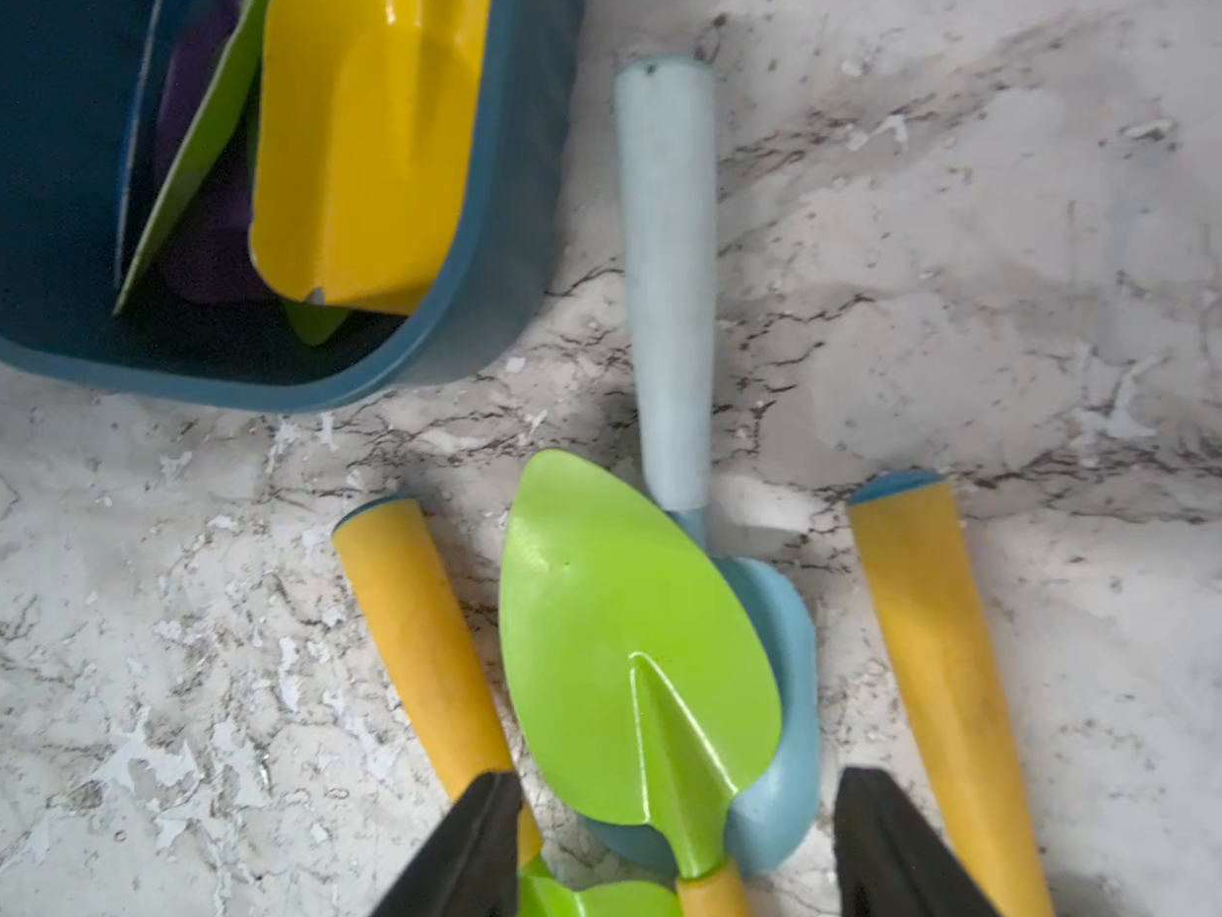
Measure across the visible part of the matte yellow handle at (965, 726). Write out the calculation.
Actual size ≈ 2.1 cm
Opposite edges: (916, 740), (1007, 715)
Size in pixels = √((1007 − 916)² + (740 − 715)²) = 94 px
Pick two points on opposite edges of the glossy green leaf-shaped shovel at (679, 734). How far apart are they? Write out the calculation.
Actual size ≈ 6.9 cm
Opposite edges: (559, 794), (775, 687)
Size in pixels = √((775 − 559)² + (794 − 687)²) = 241 px
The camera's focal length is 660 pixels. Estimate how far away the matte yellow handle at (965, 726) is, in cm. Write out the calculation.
Distance = focal length × actual size / size in pixels = 660 × 2.1 / 94 = 14.7 cm
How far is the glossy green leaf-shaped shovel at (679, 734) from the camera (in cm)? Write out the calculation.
Distance = focal length × actual size / size in pixels = 660 × 6.9 / 241 = 18.9 cm
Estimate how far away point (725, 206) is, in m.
0.189
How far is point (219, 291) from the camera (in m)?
0.213
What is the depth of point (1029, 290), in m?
0.172
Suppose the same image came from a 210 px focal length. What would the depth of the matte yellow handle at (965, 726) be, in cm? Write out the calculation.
Distance = focal length × actual size / size in pixels = 210 × 2.1 / 94 = 4.7 cm
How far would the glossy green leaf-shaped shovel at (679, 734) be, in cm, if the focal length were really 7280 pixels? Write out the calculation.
Distance = focal length × actual size / size in pixels = 7280 × 6.9 / 241 = 208.4 cm
